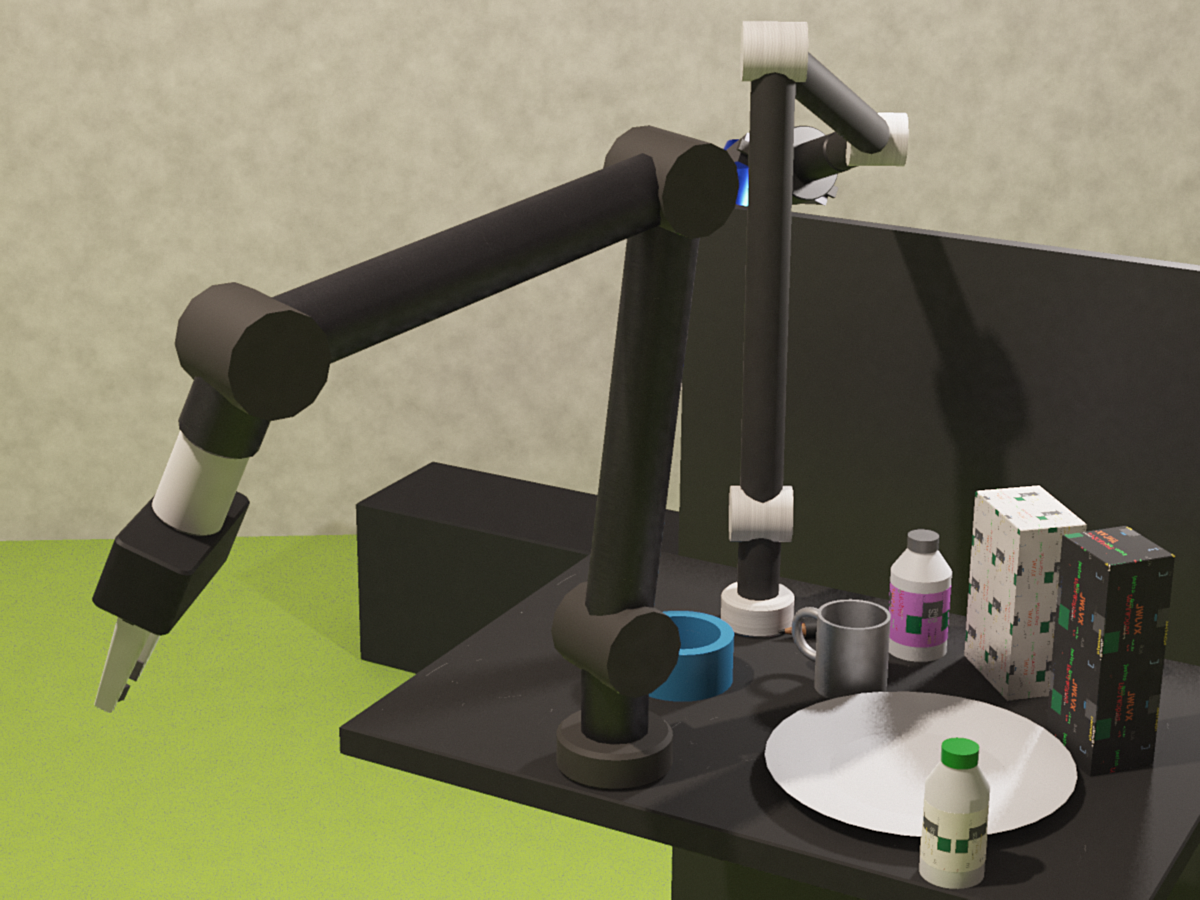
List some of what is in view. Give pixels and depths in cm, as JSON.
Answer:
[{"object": "box", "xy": [1109, 648], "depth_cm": 190.5}]

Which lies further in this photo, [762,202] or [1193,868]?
[1193,868]

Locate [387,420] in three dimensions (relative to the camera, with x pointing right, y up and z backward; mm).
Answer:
(-448, 62, -4690)

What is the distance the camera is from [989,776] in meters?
1.935

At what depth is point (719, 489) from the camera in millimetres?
2592

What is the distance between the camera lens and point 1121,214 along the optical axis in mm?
4644

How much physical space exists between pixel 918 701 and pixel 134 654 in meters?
0.781

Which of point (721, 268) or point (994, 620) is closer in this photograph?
point (994, 620)

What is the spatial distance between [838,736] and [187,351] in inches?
29.76

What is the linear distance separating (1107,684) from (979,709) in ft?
0.496

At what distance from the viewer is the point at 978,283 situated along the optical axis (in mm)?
2360

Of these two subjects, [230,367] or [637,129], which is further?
[637,129]

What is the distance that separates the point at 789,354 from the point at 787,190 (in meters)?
0.415

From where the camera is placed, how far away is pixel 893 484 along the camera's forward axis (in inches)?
97.64

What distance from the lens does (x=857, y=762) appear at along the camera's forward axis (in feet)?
6.422

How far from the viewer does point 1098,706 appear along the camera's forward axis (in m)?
1.921

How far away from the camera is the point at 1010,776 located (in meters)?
1.934

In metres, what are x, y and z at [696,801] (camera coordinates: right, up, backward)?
(0.082, -0.300, -1.897)
